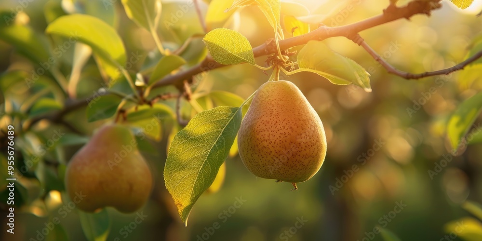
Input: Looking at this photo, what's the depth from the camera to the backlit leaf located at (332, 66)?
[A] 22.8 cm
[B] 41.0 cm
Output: B
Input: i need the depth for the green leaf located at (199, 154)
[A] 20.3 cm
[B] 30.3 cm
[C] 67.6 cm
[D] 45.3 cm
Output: D
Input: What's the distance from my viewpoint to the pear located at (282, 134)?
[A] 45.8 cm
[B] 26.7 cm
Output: A
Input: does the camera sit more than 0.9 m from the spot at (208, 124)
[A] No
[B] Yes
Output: A
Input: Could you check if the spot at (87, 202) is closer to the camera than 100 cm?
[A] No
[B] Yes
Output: B
